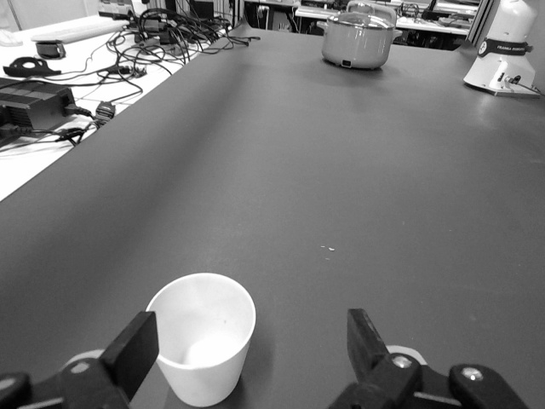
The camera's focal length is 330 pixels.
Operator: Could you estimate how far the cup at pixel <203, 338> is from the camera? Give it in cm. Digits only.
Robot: 29.1
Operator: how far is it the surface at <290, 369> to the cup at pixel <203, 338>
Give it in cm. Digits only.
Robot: 8.1
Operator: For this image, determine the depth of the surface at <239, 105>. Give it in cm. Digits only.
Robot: 79.0
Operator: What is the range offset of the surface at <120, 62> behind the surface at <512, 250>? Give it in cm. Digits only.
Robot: 58.4
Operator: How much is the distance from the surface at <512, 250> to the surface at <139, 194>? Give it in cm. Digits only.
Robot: 51.8
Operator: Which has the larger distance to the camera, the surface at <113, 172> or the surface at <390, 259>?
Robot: surface at <113, 172>
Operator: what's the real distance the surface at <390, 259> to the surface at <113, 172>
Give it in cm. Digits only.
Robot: 42.7
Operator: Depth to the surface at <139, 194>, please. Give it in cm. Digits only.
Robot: 47.5
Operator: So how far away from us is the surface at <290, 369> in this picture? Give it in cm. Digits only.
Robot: 28.6
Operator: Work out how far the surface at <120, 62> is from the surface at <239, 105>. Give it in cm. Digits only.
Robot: 50.2
